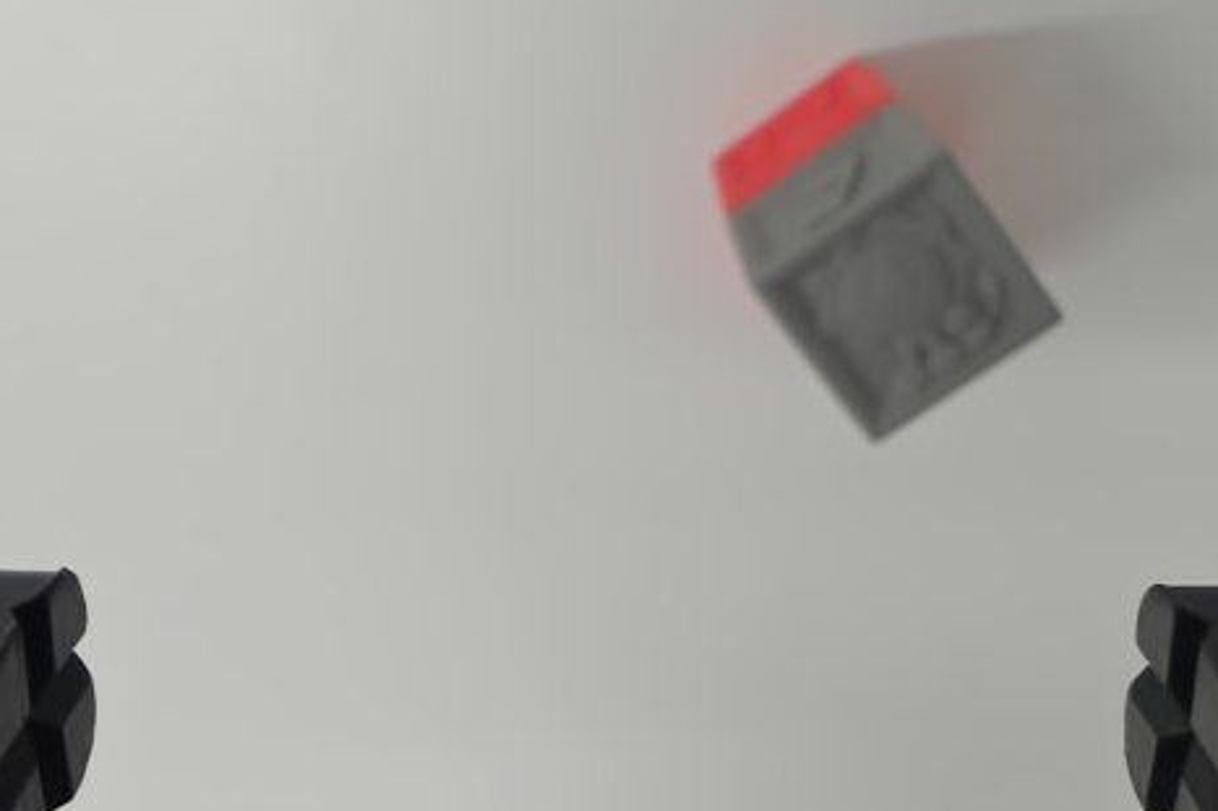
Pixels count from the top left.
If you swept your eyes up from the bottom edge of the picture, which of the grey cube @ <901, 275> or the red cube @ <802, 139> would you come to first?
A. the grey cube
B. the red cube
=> A.
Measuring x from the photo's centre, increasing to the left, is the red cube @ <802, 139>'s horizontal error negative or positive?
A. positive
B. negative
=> B.
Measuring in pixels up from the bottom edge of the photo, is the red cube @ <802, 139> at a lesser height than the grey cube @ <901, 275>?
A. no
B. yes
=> A.
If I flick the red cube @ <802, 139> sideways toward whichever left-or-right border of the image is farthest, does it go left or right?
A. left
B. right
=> A.
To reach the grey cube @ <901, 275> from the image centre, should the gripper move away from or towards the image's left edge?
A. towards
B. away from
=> B.
